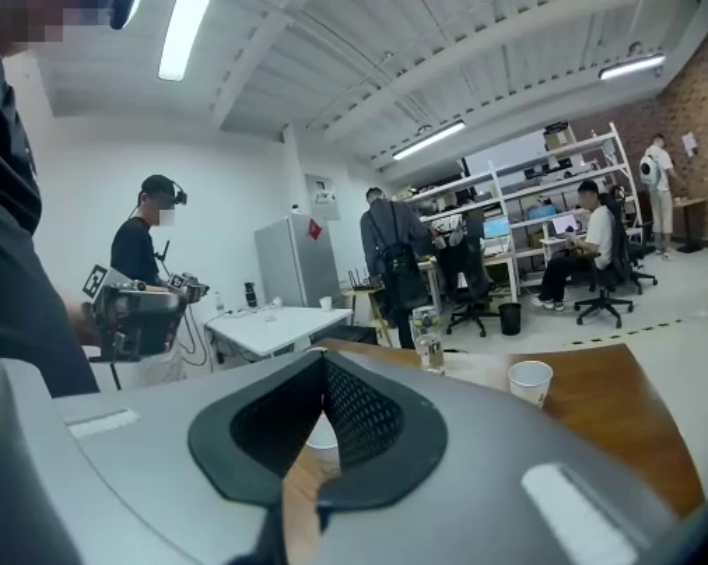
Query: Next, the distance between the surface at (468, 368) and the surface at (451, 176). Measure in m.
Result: 5.198 meters
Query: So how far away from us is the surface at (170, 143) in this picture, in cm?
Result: It's about 123.3 centimeters away.
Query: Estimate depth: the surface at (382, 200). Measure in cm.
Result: 172.7 centimeters from the camera.
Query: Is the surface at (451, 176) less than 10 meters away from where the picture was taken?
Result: yes
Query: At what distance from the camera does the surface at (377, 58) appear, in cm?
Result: Depth: 135.8 centimeters.
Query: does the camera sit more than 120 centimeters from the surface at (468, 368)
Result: no
